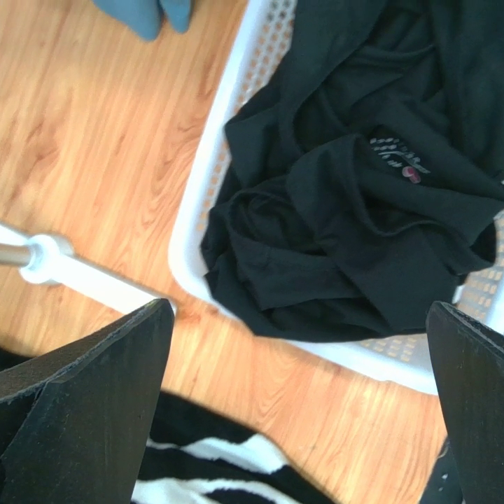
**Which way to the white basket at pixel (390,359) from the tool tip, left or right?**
Right

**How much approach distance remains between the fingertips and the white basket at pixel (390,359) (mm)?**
Approx. 73 mm

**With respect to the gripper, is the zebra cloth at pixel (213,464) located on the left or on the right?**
Left

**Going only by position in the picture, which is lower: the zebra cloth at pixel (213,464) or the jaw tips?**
The zebra cloth at pixel (213,464)

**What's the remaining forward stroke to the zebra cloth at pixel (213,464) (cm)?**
Approx. 4.9 cm

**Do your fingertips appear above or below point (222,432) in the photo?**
Above

